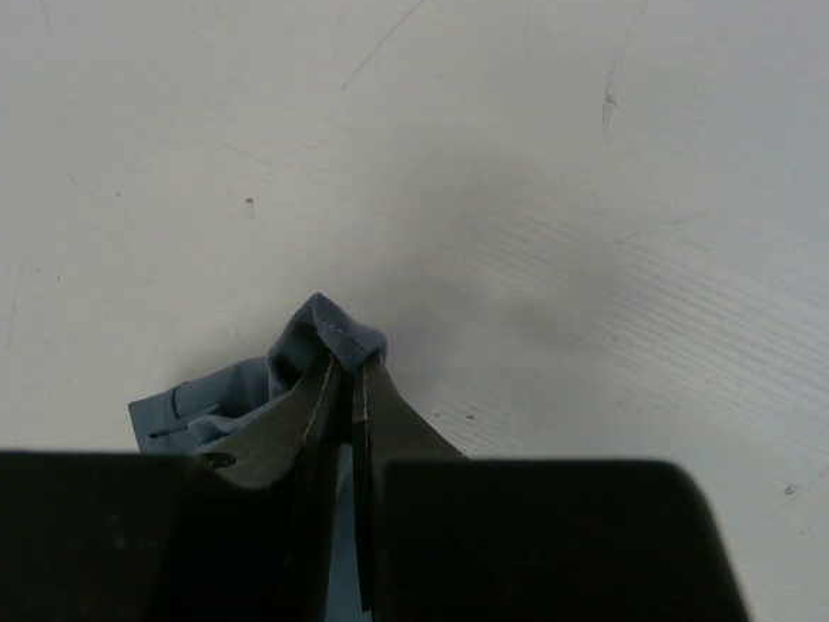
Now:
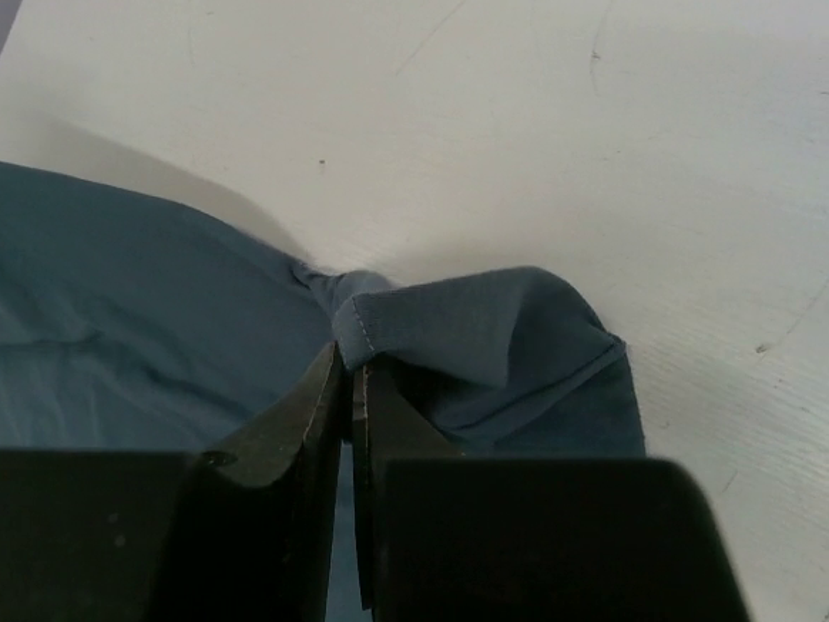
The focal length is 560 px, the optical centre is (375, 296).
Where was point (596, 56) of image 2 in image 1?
[610, 99]
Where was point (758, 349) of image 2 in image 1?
[786, 490]
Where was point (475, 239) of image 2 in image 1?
[455, 327]
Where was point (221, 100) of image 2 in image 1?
[100, 94]
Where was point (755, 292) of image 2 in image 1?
[788, 426]
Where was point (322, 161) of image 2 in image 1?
[250, 200]
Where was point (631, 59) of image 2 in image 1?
[656, 109]
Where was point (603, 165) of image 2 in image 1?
[616, 251]
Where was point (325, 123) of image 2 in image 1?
[249, 146]
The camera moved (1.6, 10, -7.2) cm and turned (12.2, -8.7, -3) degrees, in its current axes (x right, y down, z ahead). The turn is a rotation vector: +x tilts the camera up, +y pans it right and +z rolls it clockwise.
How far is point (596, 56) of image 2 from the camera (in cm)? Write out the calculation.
Match in image 1: (610, 99)
Lens distortion: small
Corrected for the turn = (610, 99) rotated by (-12.2, 8.7, 3) degrees = (710, 230)
Shift in y = 230 - 56 = 174 px
Pixels from centre = 230 - 296 = -66 px
Depth = (focal length * move down - pixels from centre * move ahead) / shift = (560 * 10 - (-66) * (-7.2)) / 174 = (5600 - 475.2) / 174 = 5124.8 / 174 = 29.5 cm
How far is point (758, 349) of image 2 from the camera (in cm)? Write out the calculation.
Match in image 1: (786, 490)
Lens distortion: small
Corrected for the turn = (786, 490) rotated by (-12.2, 8.7, 3) degrees = (982, 711)
Shift in y = 711 - 349 = 362 px
Pixels from centre = 711 - 296 = 415 px
Depth = (focal length * move down - pixels from centre * move ahead) / shift = (560 * 10 - 415 * (-7.2)) / 362 = (5600 - (-2988)) / 362 = 8588 / 362 = 23.7 cm
